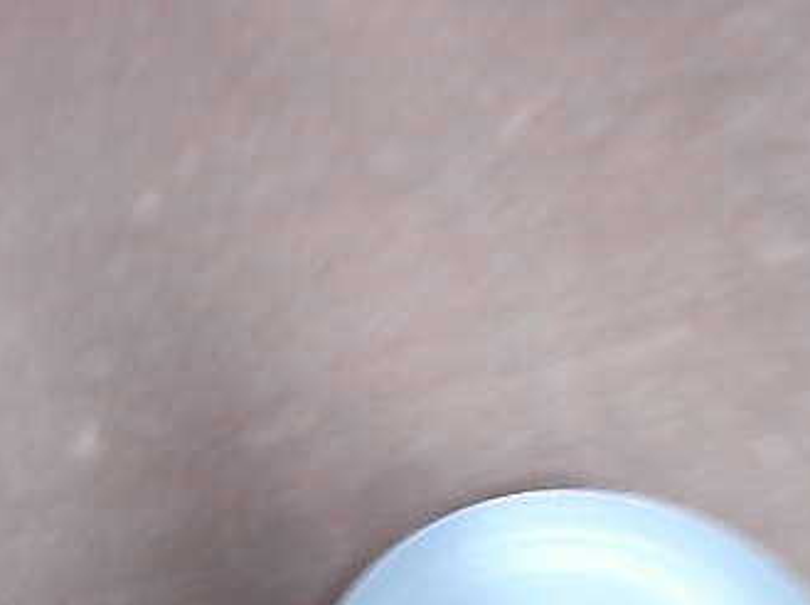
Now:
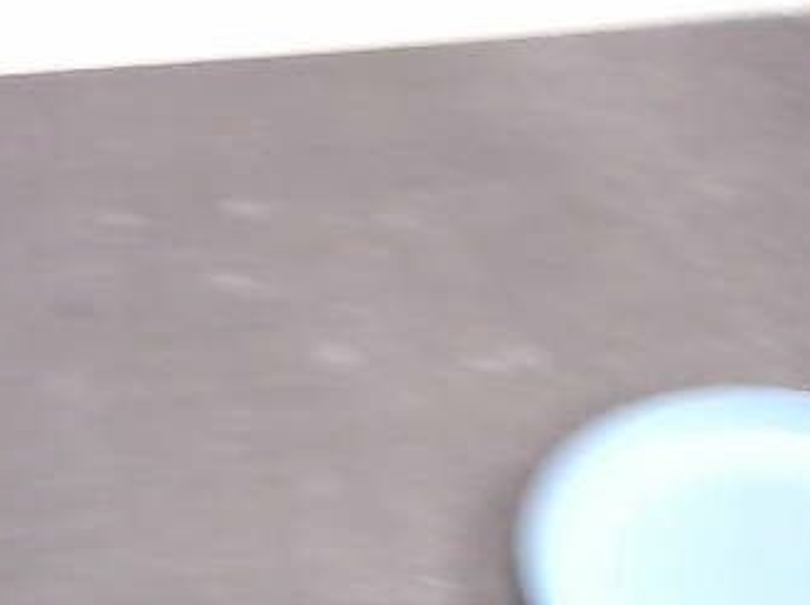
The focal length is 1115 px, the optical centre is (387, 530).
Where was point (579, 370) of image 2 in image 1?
[347, 437]
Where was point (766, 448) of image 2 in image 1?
[535, 556]
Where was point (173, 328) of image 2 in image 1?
out of view
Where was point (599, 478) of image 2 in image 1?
out of view
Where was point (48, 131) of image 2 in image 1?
out of view
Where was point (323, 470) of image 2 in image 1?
out of view
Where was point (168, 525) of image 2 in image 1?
out of view
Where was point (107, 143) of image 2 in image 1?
out of view
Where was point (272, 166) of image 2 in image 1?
out of view
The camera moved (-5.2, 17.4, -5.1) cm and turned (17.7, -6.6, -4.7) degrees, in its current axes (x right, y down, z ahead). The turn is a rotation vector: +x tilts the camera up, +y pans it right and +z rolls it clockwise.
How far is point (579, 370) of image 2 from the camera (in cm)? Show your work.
In image 1: (347, 437)
Lens distortion: small
Corrected for the turn = (347, 437) rotated by (-17.7, 6.6, 4.7) degrees = (471, 789)
Disparity in y = 789 - 370 = 419 px
Pixels from centre = 789 - 530 = 259 px
Depth = (focal length * move down - pixels from centre * move ahead) / disparity = (1115 * 17.4 - 259 * (-5.1)) / 419 = (19401 - (-1320.9)) / 419 = 20721.9 / 419 = 49.5 cm
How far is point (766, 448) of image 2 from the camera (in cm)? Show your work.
In image 1: (535, 556)
Lens distortion: small
Corrected for the turn = (535, 556) rotated by (-17.7, 6.6, 4.7) degrees = (664, 939)
Disparity in y = 939 - 448 = 491 px
Pixels from centre = 939 - 530 = 409 px
Depth = (focal length * move down - pixels from centre * move ahead) / disparity = (1115 * 17.4 - 409 * (-5.1)) / 491 = (19401 - (-2085.9)) / 491 = 21486.9 / 491 = 43.8 cm
